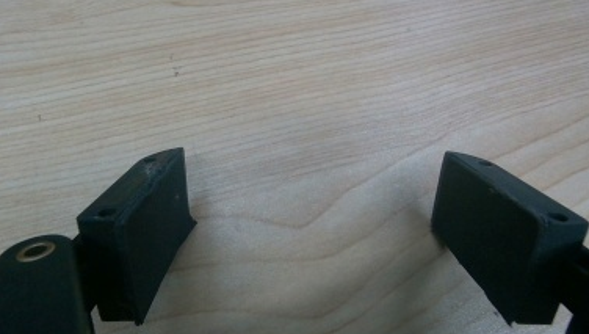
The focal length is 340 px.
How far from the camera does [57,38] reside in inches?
5.19

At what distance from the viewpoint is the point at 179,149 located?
88mm

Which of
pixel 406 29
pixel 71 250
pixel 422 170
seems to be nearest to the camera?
pixel 71 250

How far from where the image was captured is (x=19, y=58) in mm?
126

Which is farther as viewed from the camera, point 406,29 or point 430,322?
point 406,29

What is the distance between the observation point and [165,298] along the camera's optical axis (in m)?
0.091

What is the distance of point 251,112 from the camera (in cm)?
12.0

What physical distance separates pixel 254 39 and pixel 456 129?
0.083m

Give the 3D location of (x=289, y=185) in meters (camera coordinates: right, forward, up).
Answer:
(-0.002, 0.108, -0.006)

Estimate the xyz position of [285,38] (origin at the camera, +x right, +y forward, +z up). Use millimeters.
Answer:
(-4, 136, 52)

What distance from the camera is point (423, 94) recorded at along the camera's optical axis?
0.126 meters

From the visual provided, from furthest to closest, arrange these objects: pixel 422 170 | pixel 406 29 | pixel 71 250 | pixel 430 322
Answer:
pixel 406 29, pixel 422 170, pixel 430 322, pixel 71 250

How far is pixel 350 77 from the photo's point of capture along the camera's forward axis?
128 millimetres

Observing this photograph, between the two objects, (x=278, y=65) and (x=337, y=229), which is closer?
(x=337, y=229)

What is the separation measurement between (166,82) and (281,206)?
0.211 ft

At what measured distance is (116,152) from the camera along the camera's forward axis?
0.110m

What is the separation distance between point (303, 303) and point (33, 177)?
9.3cm

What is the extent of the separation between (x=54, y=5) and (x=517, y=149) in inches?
7.55

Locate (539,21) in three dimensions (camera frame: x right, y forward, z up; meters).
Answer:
(0.104, 0.146, 0.062)

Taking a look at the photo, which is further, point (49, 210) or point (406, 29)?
point (406, 29)

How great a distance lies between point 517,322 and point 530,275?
0.011 m

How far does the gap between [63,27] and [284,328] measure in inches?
5.65

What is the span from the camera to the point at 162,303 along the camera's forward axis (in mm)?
91
